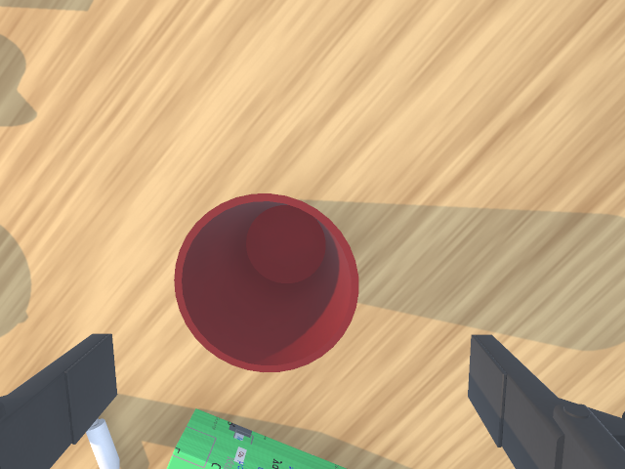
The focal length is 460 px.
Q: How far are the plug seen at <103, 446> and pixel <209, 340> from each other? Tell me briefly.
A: Approximately 15.0 cm.
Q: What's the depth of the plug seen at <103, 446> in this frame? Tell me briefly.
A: 27.7 cm or so.
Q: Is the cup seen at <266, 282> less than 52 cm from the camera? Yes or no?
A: yes
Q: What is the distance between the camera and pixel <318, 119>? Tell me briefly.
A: The depth is 24.8 cm.
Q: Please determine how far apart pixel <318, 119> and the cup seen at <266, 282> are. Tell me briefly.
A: That's roughly 9.3 cm.
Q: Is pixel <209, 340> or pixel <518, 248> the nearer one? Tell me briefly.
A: Pretty sure it's pixel <209, 340>.
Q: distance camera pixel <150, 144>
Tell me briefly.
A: Around 25.4 cm.
